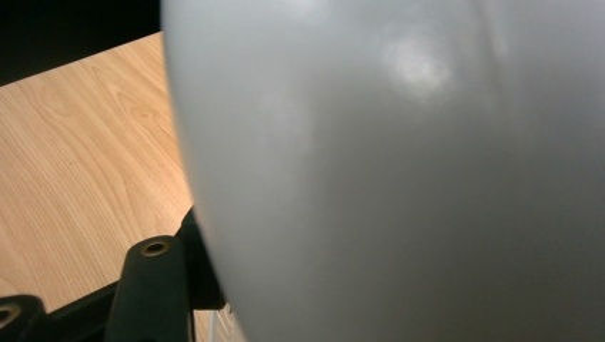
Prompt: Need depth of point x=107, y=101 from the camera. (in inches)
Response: 14.8

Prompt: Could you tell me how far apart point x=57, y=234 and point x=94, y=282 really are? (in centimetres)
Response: 6.3

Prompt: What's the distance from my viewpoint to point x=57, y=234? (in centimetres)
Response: 26.5

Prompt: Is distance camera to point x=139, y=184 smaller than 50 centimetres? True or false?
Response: True

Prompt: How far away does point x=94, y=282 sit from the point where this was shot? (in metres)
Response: 0.241

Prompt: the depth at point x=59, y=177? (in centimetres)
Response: 30.2

